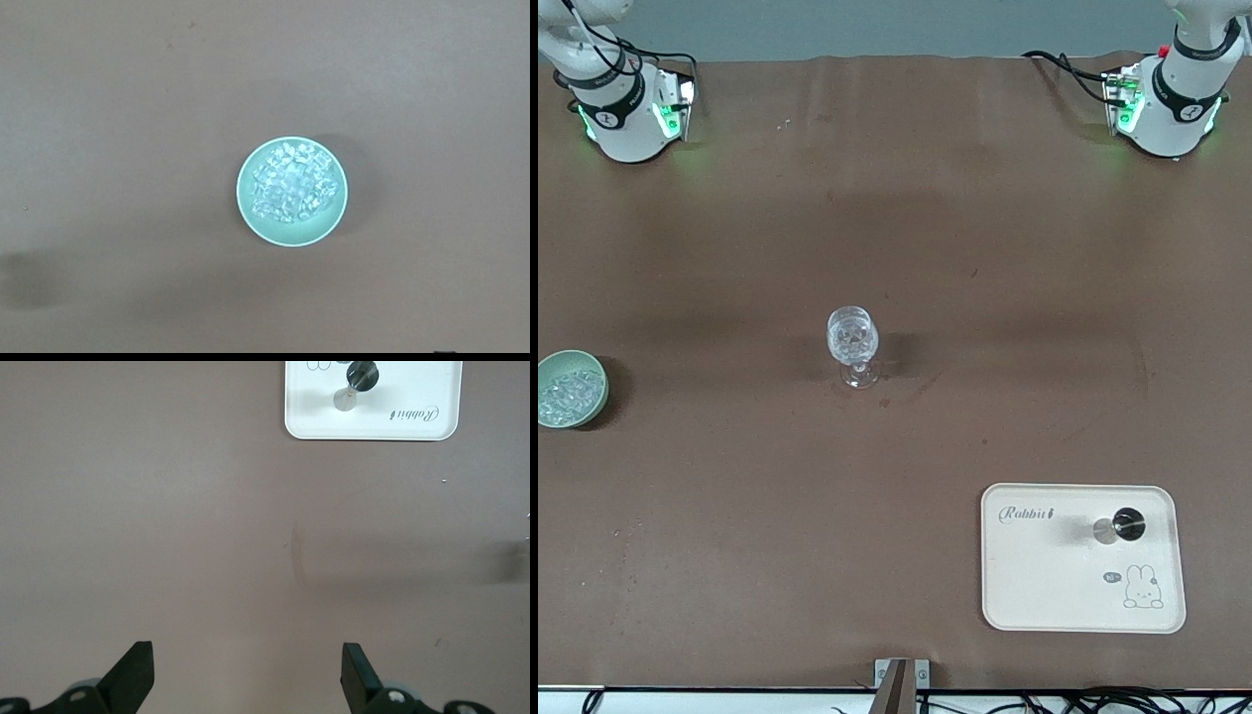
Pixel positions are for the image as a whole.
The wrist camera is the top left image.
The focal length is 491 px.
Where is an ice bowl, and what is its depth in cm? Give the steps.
Position in the image: (295, 192)
Opposite edges: (235, 192), (348, 192)
Size in pixels = 348 - 235 = 113 px
Actual size ~ 13.8 cm
Distance = focal length * actual size / size in pixels = 491 * 13.8 / 113 = 60.0 cm
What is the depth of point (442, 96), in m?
0.62
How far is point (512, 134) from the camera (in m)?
0.62
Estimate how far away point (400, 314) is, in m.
0.66
